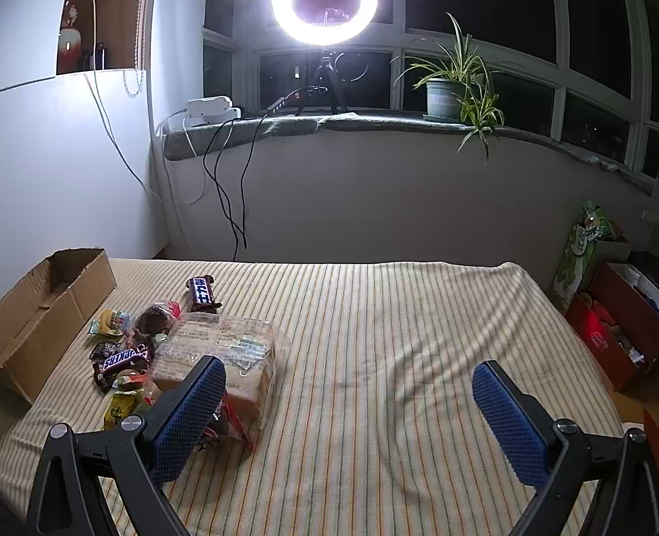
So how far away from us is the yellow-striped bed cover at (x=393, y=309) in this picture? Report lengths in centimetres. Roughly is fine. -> 33 cm
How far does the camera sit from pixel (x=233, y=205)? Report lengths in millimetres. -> 722 mm
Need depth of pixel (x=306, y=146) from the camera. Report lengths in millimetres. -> 633 mm
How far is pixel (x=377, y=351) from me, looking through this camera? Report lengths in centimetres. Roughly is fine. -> 28 cm
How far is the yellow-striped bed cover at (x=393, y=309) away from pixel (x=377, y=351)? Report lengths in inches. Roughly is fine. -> 3 in
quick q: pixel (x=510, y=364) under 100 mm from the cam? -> no
